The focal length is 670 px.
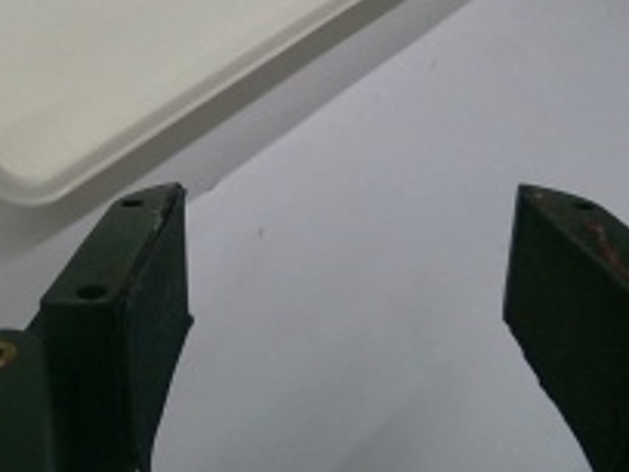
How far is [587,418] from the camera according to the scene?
8.3 cm

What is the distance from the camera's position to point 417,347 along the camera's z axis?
16.3 cm

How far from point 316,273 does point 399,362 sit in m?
0.03

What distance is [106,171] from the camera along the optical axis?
0.630 ft

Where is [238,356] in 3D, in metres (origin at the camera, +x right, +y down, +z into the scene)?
(-0.018, 0.028, 0.160)

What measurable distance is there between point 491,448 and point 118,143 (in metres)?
0.12

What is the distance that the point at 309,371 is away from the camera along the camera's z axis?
15.9 cm

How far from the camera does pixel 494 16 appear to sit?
0.782ft

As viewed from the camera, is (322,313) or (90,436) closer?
(90,436)

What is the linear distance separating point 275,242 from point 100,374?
10.9 centimetres

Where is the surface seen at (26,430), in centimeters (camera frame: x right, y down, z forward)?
(-2.5, 1.7, 5.8)

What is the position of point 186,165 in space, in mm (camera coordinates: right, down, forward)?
(-38, -21, 194)

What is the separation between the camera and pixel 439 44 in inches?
9.00

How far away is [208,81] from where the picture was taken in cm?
18.5

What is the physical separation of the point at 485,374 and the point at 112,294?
11.0 centimetres

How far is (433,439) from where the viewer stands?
150 millimetres

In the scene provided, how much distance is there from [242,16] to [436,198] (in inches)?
3.99

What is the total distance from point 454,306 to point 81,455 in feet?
0.37

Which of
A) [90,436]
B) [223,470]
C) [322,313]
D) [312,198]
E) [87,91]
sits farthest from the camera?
[87,91]

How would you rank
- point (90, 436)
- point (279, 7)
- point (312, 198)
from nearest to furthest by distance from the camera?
point (90, 436)
point (312, 198)
point (279, 7)

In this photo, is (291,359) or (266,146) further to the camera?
(266,146)

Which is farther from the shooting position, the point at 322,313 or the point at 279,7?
the point at 279,7

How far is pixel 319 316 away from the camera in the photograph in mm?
167
